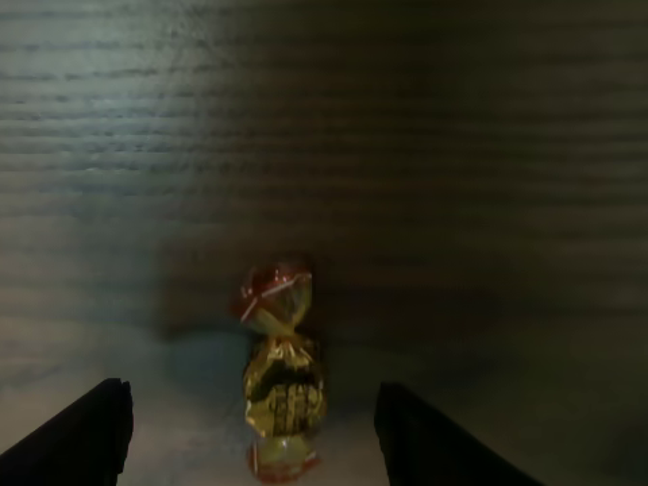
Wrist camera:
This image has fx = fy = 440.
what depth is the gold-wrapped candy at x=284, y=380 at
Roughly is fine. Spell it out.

ninety-nine millimetres

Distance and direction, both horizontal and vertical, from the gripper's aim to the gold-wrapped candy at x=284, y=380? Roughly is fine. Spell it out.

five millimetres to the right, one millimetre up

